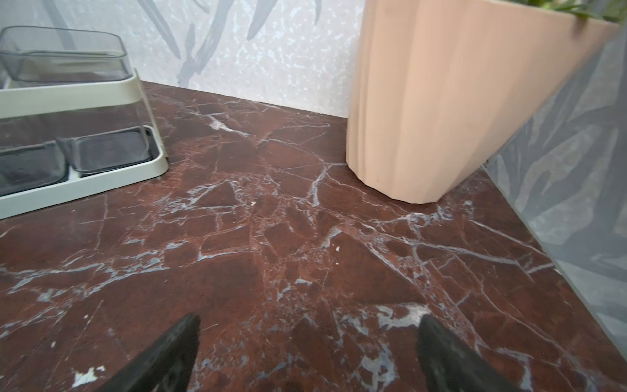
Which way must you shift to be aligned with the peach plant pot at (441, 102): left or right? Right.
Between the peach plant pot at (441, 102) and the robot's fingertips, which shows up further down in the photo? The robot's fingertips.
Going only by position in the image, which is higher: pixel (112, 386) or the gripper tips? The gripper tips.
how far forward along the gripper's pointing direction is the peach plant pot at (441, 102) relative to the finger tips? 135 millimetres.
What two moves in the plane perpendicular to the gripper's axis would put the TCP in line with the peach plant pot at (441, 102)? Right by 111 millimetres / up by 72 millimetres.
